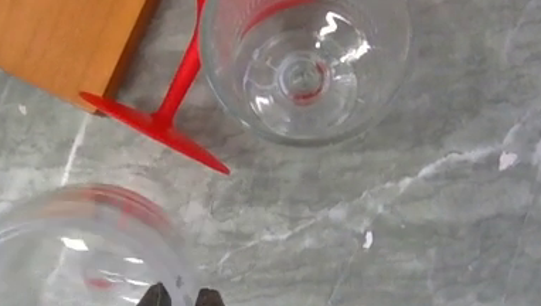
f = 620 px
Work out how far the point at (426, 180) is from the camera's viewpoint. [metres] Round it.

0.31 metres

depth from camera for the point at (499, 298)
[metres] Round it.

0.30 metres

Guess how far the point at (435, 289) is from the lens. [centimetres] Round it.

30 centimetres

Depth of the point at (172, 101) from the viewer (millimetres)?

270 millimetres

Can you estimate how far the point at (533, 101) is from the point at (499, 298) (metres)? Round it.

0.10 metres

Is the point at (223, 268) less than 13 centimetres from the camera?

nope

